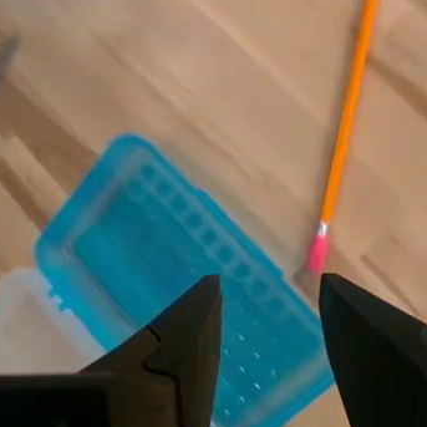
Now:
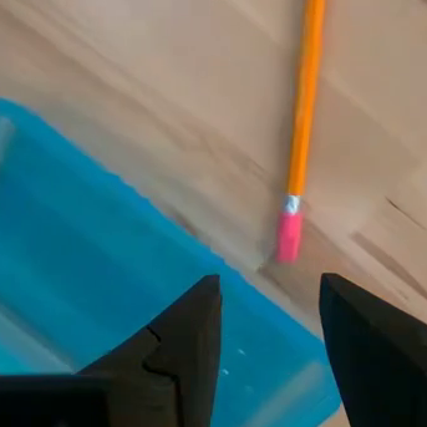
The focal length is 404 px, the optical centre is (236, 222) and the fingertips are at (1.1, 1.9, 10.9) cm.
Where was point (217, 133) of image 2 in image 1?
[274, 175]
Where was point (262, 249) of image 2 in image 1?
[296, 261]
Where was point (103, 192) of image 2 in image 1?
[192, 209]
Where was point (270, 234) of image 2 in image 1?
[304, 251]
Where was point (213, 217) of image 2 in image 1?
[265, 234]
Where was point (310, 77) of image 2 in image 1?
[342, 146]
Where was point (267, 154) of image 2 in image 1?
[307, 195]
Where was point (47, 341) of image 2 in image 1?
[122, 311]
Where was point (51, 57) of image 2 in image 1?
[176, 116]
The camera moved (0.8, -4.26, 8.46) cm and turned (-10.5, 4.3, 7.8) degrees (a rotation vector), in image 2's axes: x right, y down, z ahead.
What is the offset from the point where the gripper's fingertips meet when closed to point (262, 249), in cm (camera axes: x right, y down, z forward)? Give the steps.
In image 1: (296, 261)
Lens distortion: small
With the camera's turn undone = (296, 261) rotated by (10.5, -4.3, -7.8) degrees = (265, 181)
Shift in y = 181 - 249 = -68 px
Pixels from centre = 181 - 222 = -41 px
Depth = (focal length * move down - pixels from centre * move ahead) / shift = (404 * (-4.26) - (-41) * 8.46) / (-68) = (-1721.04 - (-346.86)) / (-68) = -1374.18 / (-68) = 20.2 cm
Right of the camera = (x - centre x) * depth / focal length = (262 - 236) * 20.2 / 404 = 1.3 cm
Down from the camera = (y - centre y) * depth / focal length = (249 - 222) * 20.2 / 404 = 1.3 cm
Offset = (right, down, depth) - fingertips = (1.3, 1.3, 20.2) - (1.1, 1.9, 10.9) = (0.2, -0.6, 9.3) cm
If I closed now, would that point be between the fingertips? no
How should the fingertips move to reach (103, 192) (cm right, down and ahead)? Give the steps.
In image 1: (192, 209)
Lens distortion: small
With the camera's turn undone = (192, 209) rotated by (10.5, -4.3, -7.8) degrees = (153, 142)
Shift in x = 153 - 103 = 50 px
Pixels from centre = 153 - 236 = -83 px
Depth = (focal length * move right - pixels from centre * move ahead) / shift = (404 * 0.8 - (-83) * 8.46) / 50 = (323.2 - (-702.18)) / 50 = 1025.38 / 50 = 20.5 cm
Right of the camera = (x - centre x) * depth / focal length = (103 - 236) * 20.5 / 404 = -6.7 cm
Down from the camera = (y - centre y) * depth / focal length = (192 - 222) * 20.5 / 404 = -1.5 cm
Offset = (right, down, depth) - fingertips = (-6.7, -1.5, 20.5) - (1.1, 1.9, 10.9) = (-7.8, -3.4, 9.6) cm
If I closed now, would that point be between the fingertips? no
